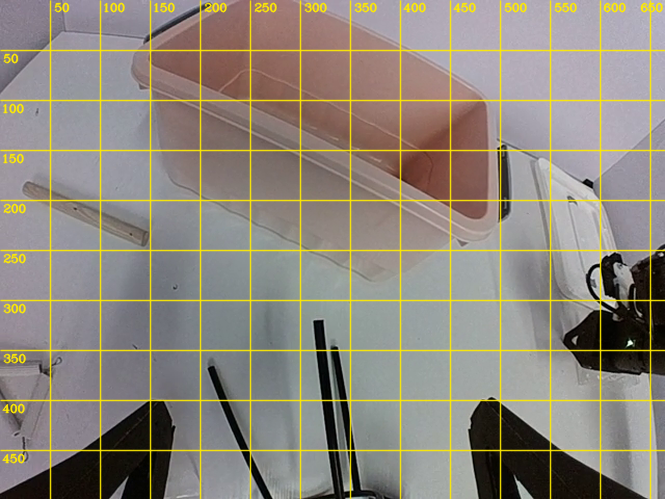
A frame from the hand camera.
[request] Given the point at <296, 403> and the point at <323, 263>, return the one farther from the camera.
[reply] point at <323, 263>
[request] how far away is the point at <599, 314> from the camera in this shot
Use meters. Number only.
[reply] 0.298
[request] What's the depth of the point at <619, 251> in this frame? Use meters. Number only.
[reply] 0.581
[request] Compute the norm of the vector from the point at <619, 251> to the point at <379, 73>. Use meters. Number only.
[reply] 0.666
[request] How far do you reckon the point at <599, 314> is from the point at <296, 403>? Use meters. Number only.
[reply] 0.327
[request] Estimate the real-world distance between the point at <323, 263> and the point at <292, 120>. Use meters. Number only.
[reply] 0.191
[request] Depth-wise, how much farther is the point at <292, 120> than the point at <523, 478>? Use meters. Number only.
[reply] 0.355
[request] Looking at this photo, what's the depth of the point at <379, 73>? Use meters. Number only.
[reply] 0.333
